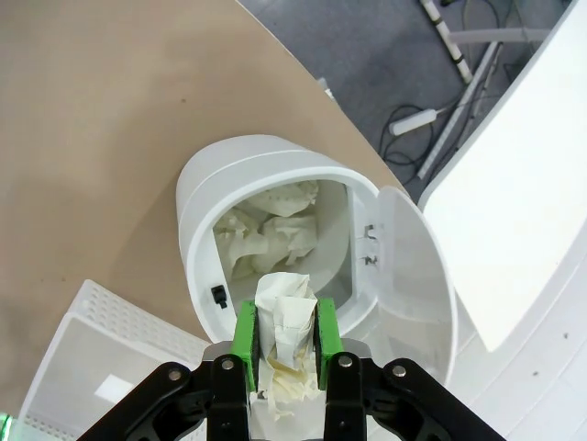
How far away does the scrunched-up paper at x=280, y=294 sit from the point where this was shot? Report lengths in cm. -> ~13.3 centimeters
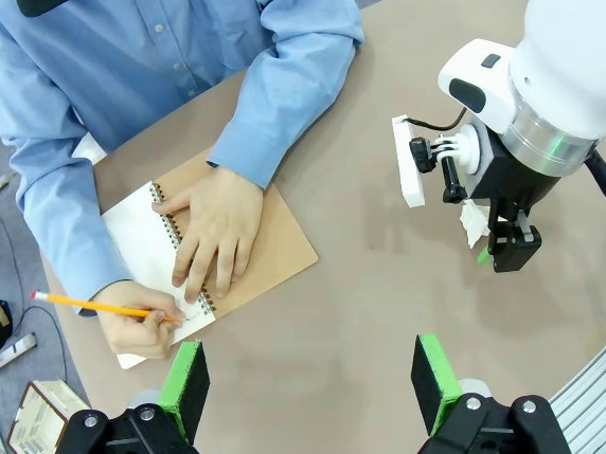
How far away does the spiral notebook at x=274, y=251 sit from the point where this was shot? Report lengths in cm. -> ~44.7 centimeters
